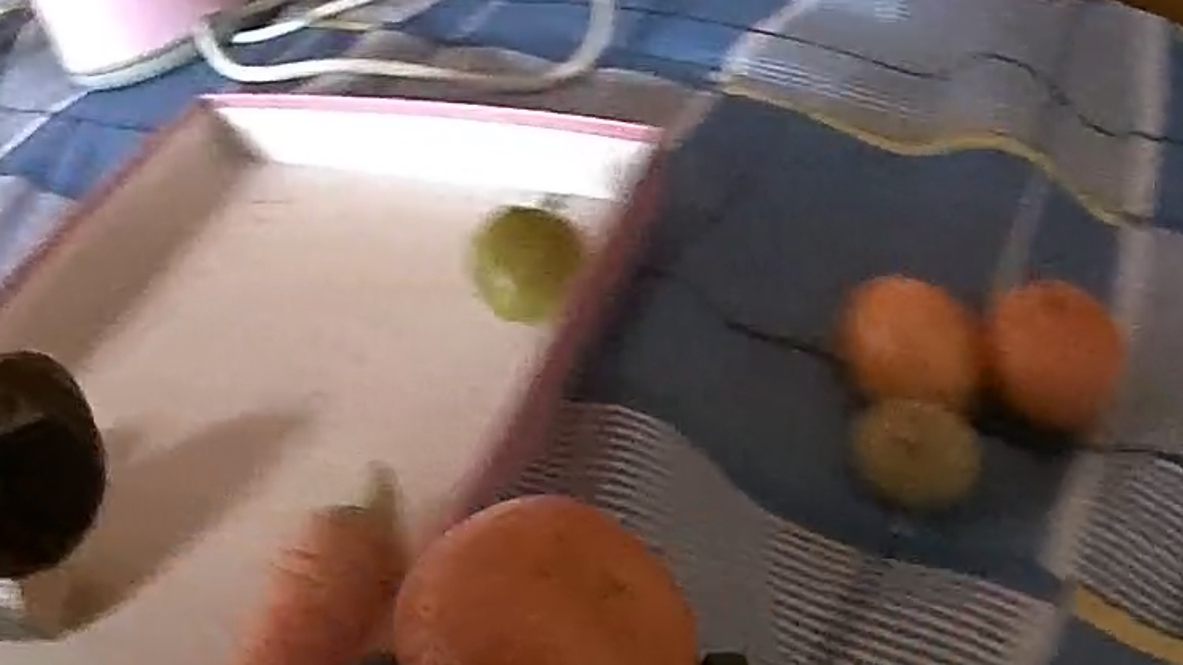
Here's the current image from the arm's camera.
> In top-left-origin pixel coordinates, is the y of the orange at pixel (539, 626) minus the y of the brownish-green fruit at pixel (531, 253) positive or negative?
positive
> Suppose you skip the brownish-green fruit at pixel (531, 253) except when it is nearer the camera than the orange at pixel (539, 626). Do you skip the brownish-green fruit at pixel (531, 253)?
yes
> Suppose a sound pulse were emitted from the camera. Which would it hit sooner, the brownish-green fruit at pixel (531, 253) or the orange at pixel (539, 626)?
the orange
